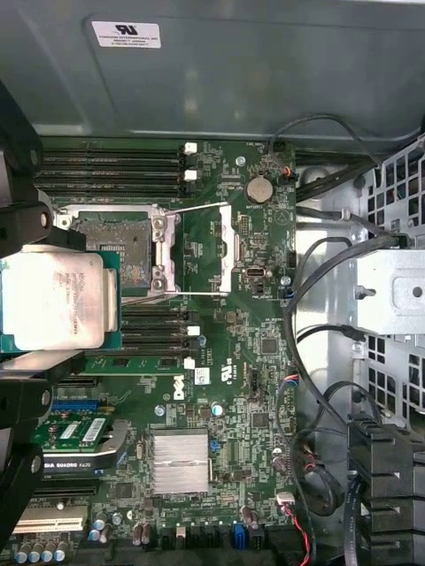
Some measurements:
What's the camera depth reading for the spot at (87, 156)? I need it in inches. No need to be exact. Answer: About 10 in.
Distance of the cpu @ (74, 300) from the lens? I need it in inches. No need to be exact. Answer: About 6 in.
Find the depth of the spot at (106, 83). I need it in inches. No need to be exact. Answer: About 8 in.
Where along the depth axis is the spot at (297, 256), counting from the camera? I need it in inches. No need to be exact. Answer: About 12 in.
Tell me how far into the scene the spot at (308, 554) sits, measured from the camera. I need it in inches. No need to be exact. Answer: About 10 in.
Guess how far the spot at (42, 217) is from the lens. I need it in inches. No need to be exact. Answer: About 4 in.
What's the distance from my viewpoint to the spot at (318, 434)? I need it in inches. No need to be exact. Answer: About 11 in.
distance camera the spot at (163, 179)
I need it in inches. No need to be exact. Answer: About 11 in.
